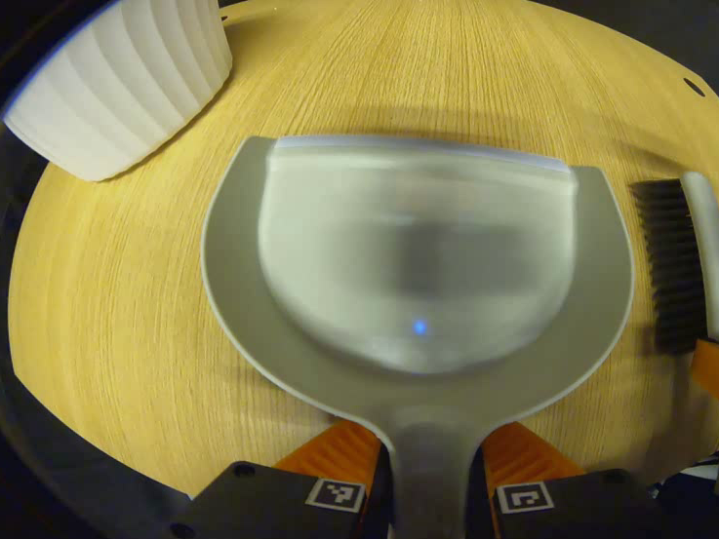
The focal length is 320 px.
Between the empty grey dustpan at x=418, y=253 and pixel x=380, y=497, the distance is 0.113 metres.
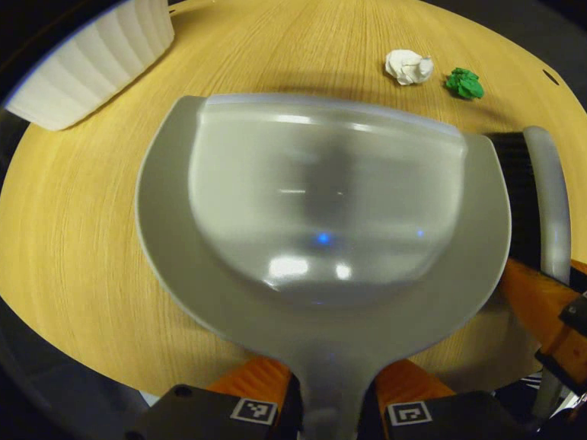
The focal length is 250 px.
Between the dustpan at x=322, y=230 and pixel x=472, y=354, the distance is 0.159 metres.
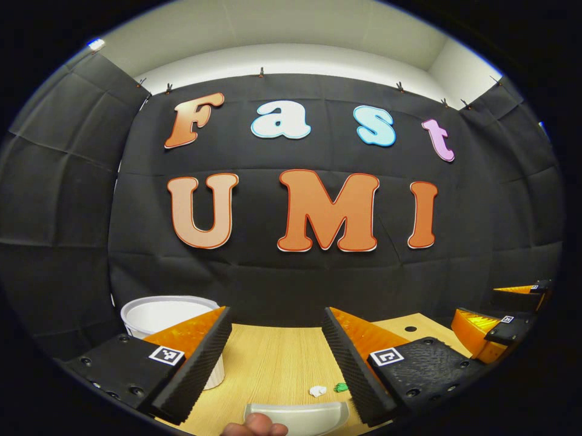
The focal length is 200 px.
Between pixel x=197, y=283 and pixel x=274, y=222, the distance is 0.334 metres.
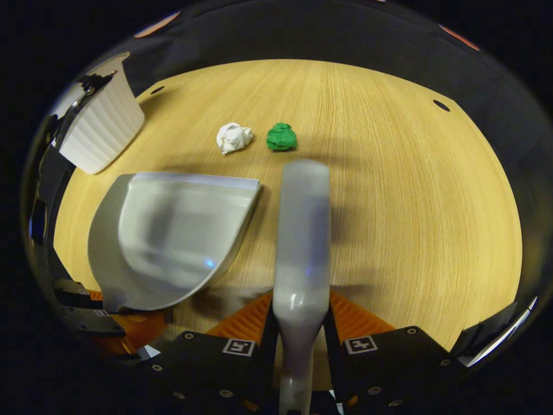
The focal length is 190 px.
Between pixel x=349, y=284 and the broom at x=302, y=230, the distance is 0.078 metres.
